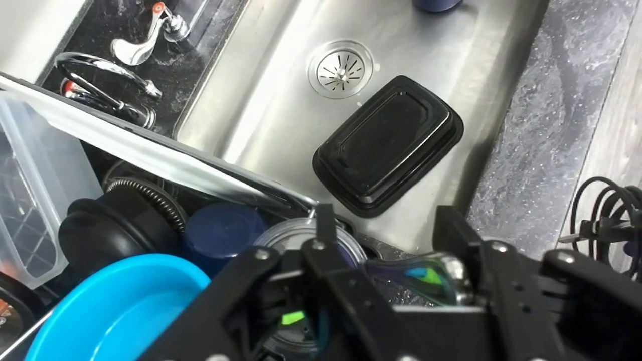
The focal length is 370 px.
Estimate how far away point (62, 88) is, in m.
0.452
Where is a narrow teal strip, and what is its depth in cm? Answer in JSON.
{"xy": [323, 323], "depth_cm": 10.6}
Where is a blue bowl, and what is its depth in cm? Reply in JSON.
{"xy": [131, 306], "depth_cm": 24.6}
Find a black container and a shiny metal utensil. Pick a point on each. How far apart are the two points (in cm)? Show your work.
Black container: pixel (391, 146), depth ~ 56.6 cm
Shiny metal utensil: pixel (451, 273), depth ~ 14.0 cm
Offset across the image ~ 10.8 cm
Depth offset = 56.6 - 14.0 = 42.6 cm
Straight-line distance = sqrt(offset across the image**2 + depth offset**2) = sqrt(10.8**2 + 42.6**2) = 43.9 cm
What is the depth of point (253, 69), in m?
0.639
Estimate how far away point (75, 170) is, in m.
0.347
